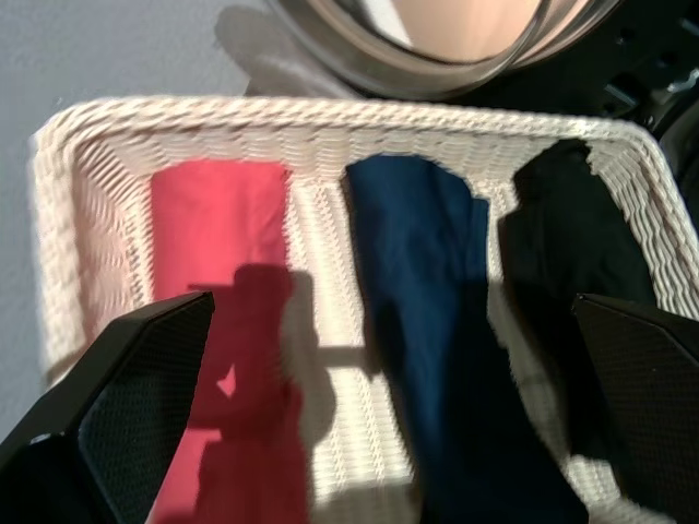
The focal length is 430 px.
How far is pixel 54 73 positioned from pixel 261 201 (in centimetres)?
63.4

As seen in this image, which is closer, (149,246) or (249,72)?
(149,246)

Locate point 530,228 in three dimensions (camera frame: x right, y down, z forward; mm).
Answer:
(146, -31, 342)

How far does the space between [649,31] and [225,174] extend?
290 mm

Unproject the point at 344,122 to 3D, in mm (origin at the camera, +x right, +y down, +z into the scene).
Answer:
(-2, -92, 271)

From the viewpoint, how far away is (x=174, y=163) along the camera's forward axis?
0.865 ft

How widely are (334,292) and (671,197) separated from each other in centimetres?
30.0

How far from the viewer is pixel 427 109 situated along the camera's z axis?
0.293 meters

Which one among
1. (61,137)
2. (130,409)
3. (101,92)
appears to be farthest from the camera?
(101,92)

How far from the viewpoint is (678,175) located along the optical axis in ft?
1.179

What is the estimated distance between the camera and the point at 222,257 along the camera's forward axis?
0.818 feet

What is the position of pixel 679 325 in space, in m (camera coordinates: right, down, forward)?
(0.061, 0.011, 0.077)

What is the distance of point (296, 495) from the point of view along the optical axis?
0.843 ft

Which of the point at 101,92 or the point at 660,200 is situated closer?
the point at 660,200

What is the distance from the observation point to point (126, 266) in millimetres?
257

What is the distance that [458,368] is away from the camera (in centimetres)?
27.7

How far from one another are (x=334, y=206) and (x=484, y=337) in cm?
14.1

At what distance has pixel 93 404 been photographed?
64mm

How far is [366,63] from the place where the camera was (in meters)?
0.327

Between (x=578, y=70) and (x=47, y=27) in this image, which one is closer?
(x=578, y=70)

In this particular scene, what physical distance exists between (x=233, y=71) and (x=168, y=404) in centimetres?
73.5

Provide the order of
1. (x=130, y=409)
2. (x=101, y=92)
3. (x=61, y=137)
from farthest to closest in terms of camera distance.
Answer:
(x=101, y=92) > (x=61, y=137) > (x=130, y=409)

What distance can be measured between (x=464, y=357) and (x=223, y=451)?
0.160 m
